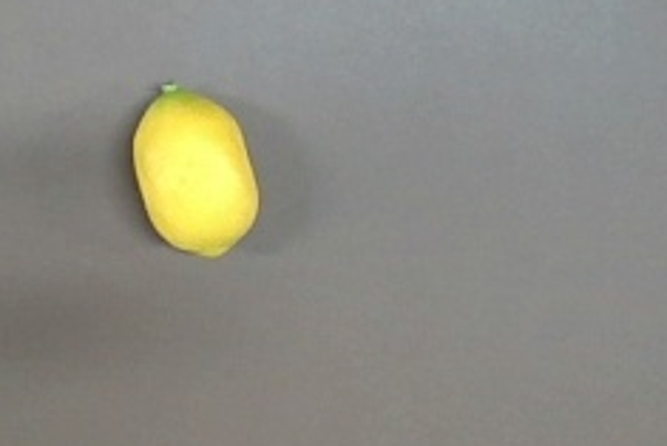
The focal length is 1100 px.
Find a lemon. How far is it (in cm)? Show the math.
Pixel: (191, 160)
Opposite edges: (168, 83), (219, 255)
Apparent span = √((219 − 168)² + (255 − 83)²) = 179 px
Actual span ≈ 9.3 cm
Depth = focal length × actual span / apparent span = 1100 × 9.3 / 179 = 57.2 cm
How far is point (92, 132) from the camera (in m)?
0.608
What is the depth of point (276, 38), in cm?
59.9
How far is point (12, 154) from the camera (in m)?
0.610
